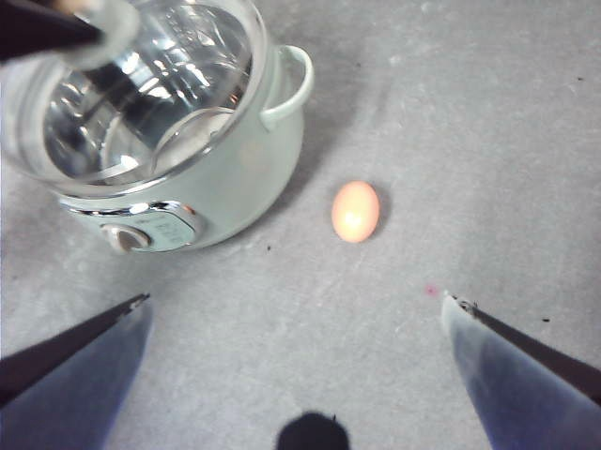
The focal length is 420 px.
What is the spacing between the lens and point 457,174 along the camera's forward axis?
1.315 ft

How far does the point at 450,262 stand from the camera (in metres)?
0.37

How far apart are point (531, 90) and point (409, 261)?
0.692 feet

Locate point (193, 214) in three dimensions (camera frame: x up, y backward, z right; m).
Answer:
(0.008, -0.349, -0.094)

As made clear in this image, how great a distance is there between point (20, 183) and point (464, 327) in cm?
58.7

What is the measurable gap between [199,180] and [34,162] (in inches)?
5.93

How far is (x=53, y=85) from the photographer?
401 millimetres

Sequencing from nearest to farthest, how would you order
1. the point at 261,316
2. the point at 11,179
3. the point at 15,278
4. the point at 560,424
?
the point at 560,424
the point at 261,316
the point at 15,278
the point at 11,179

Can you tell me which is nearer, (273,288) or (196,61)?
(273,288)

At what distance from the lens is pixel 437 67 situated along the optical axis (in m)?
0.45

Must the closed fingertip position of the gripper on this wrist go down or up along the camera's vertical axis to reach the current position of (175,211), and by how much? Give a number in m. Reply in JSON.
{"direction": "up", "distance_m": 0.036}

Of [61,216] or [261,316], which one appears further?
[61,216]

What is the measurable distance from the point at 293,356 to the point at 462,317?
10.81 inches

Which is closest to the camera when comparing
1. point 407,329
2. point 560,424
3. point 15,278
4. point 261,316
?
point 560,424

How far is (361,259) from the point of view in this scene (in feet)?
1.28

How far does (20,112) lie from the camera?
0.38 meters

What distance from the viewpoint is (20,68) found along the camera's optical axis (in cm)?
38.8

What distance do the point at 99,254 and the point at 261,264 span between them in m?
0.19

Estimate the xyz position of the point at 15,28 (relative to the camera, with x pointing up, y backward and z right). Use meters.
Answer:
(0.124, -0.266, -0.185)

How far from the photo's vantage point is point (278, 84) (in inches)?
13.68

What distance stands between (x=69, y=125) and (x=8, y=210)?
0.626ft

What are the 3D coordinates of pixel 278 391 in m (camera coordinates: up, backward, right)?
(-0.144, -0.362, -0.025)

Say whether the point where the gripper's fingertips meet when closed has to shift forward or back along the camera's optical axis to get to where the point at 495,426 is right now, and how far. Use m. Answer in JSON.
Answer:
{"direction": "back", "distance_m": 0.031}

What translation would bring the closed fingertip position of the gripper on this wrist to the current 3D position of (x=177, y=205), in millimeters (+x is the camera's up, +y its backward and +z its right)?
(40, -202, -103)

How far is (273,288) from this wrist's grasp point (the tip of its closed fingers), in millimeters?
271

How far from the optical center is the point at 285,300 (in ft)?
1.29
